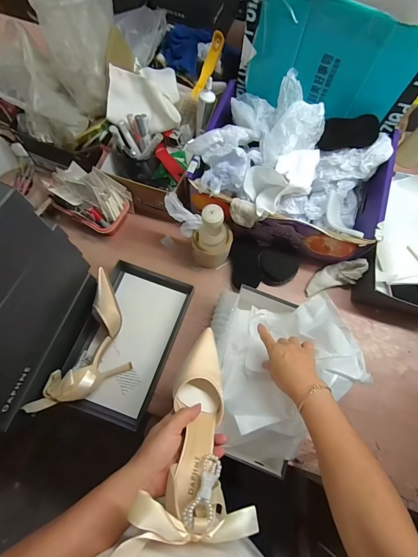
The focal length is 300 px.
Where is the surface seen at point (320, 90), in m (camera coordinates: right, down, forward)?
(0.230, -0.390, 0.612)

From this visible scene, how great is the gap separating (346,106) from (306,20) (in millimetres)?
173

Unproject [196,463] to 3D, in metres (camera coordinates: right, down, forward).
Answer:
(-0.016, 0.238, 0.380)

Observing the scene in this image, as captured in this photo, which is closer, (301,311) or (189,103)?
(301,311)

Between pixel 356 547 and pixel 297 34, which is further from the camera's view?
pixel 297 34

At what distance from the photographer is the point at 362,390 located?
2.083ft

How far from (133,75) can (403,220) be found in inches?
27.29

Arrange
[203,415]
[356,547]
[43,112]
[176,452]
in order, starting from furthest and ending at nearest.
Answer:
[43,112] > [203,415] > [176,452] > [356,547]

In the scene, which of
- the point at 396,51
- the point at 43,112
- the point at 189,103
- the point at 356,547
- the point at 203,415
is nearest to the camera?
the point at 356,547

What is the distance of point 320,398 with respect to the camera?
0.404 m

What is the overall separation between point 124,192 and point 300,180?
14.98 inches

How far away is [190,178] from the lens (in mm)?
605

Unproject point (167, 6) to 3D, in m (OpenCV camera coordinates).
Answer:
(-0.114, -0.747, 0.819)

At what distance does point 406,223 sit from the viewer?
686 mm

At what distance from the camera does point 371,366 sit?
0.638 m

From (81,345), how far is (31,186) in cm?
40.9

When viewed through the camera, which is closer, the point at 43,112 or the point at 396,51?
the point at 396,51

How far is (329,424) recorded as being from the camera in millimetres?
372

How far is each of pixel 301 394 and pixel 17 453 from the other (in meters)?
1.226

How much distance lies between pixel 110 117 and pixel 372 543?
80.6cm

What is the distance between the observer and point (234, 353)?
58.7 centimetres

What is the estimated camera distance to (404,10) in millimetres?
458

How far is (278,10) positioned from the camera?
531 mm
